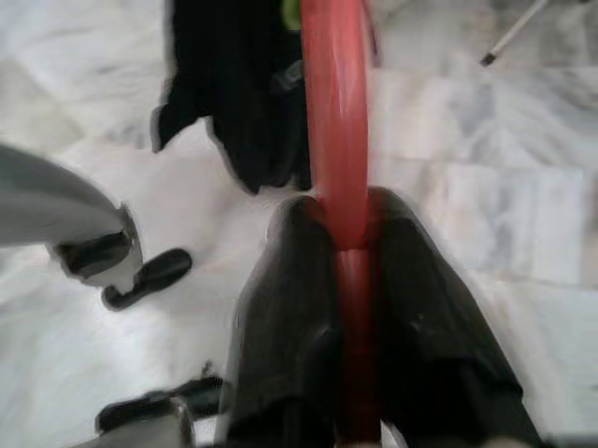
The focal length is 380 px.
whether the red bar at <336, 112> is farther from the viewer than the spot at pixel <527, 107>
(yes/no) No.
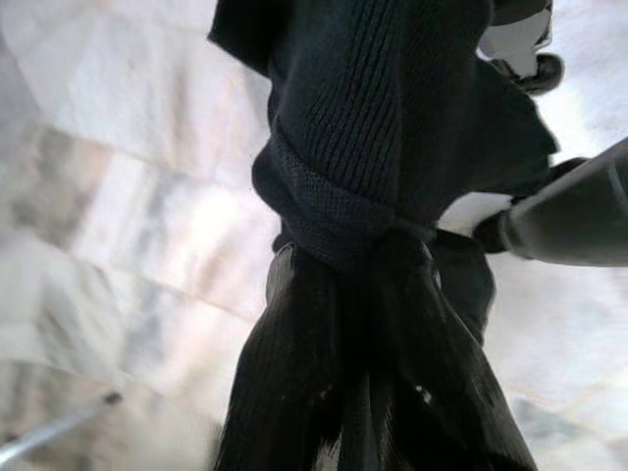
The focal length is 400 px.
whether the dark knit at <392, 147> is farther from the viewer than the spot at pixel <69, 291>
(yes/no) No.
